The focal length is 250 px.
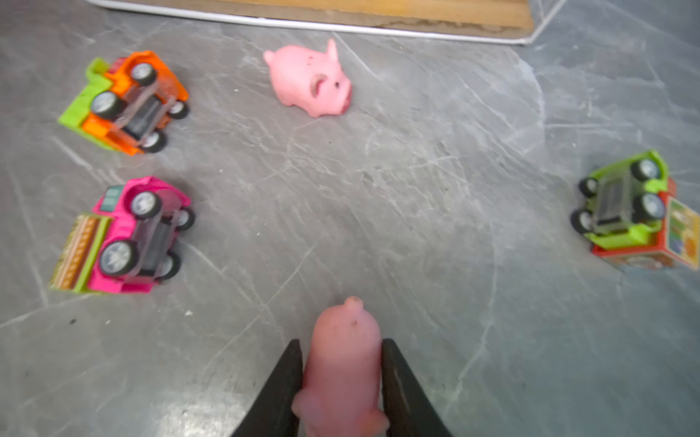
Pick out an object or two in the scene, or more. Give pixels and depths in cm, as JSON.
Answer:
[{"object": "pink pig", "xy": [341, 363], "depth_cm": 8.2}]

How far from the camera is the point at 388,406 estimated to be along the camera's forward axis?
0.080m

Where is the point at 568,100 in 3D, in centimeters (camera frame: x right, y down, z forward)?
(15.5, -7.1, 16.8)

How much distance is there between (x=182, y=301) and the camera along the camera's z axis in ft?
0.389

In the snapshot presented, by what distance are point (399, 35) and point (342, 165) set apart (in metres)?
0.104

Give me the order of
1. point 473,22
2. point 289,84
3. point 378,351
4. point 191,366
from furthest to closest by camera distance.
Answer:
point 473,22, point 289,84, point 191,366, point 378,351

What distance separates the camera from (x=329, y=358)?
0.272ft

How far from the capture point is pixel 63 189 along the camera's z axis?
13.0cm

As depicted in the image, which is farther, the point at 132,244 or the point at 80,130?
the point at 80,130

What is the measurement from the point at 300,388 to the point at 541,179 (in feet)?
0.552

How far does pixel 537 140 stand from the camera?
15.7 centimetres

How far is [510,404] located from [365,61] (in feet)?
0.646

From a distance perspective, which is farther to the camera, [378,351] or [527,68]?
[527,68]

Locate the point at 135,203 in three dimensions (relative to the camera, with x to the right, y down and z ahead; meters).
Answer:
(-0.086, -0.003, 0.103)

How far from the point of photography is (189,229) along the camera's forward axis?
0.128 meters

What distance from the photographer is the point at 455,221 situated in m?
0.138

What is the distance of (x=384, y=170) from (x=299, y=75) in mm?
67

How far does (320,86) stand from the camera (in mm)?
130
